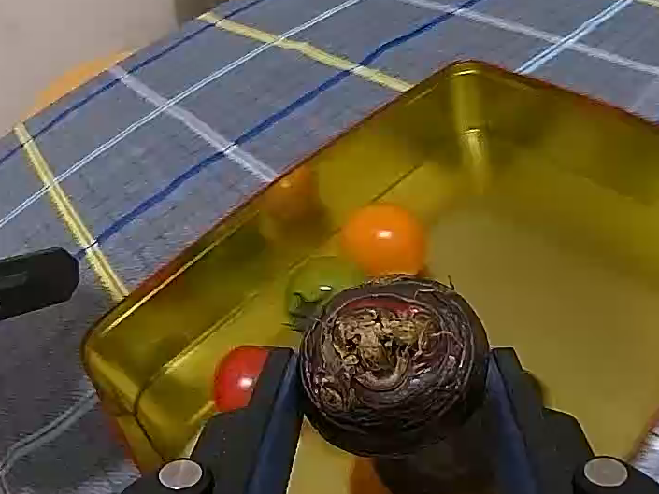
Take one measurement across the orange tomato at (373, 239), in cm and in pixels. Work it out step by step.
Actual span ≈ 3.5 cm
Edges: (341, 239), (425, 239)
Apparent span = 425 - 341 = 84 px
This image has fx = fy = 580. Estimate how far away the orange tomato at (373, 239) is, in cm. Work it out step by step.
Depth = focal length × actual span / apparent span = 580 × 3.5 / 84 = 24.2 cm
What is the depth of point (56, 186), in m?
0.375
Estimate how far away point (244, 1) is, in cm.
55.2
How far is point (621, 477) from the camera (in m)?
0.074
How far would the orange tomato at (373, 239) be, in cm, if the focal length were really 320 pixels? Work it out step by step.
Depth = focal length × actual span / apparent span = 320 × 3.5 / 84 = 13.3 cm
